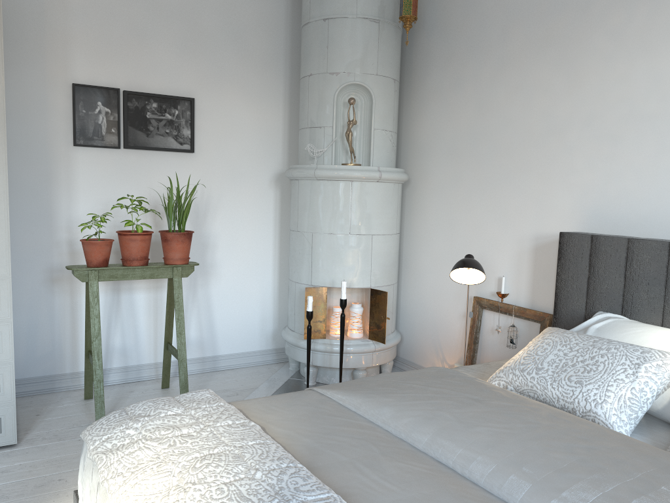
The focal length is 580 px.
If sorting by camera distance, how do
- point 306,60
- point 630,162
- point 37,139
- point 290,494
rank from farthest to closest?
1. point 306,60
2. point 37,139
3. point 630,162
4. point 290,494

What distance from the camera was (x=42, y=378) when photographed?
332 centimetres

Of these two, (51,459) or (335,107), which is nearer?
(51,459)

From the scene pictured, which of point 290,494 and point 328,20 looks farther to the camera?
point 328,20

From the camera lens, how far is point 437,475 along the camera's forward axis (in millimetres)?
1344

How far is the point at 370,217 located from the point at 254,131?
102 centimetres

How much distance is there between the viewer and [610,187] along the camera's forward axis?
2.58 metres

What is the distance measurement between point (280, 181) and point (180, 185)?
2.23 feet

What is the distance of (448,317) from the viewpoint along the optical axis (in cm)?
353

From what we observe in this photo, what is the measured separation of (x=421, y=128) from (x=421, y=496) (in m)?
2.83

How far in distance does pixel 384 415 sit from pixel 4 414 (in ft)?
6.21

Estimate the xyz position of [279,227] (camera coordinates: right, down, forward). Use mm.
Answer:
(-379, -237, 3979)

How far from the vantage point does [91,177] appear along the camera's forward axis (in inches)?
132

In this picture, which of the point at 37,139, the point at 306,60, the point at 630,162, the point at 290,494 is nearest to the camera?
the point at 290,494

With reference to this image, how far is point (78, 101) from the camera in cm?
325

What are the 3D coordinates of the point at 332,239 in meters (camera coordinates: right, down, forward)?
(-0.01, -0.13, 3.40)

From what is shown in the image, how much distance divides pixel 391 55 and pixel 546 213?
1337 mm

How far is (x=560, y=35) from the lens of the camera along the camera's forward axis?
9.12ft

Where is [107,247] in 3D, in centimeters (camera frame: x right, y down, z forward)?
(-115, -7, 294)

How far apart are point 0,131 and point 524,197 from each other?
246 centimetres

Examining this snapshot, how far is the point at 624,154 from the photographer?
252cm

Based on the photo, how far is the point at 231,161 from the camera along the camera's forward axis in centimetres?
375

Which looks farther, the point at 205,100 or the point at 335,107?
the point at 205,100
